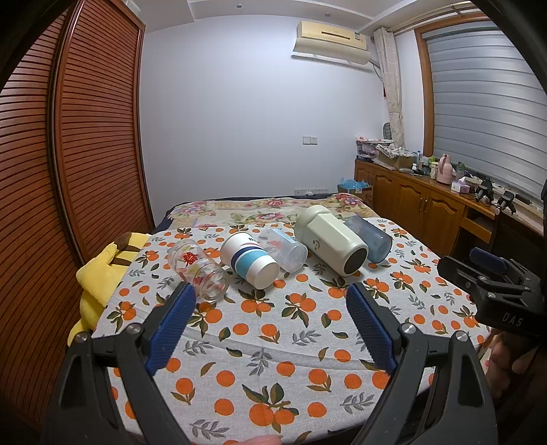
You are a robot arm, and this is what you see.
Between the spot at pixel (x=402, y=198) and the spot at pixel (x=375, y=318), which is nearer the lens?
spot at pixel (x=375, y=318)

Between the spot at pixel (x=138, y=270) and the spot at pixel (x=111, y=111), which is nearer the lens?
spot at pixel (x=138, y=270)

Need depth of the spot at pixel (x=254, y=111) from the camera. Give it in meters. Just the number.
1.93

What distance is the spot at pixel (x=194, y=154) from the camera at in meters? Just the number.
2.02

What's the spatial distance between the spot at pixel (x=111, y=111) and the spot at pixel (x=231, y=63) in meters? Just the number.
1.52

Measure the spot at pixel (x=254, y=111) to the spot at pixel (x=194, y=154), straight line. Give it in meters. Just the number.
0.77

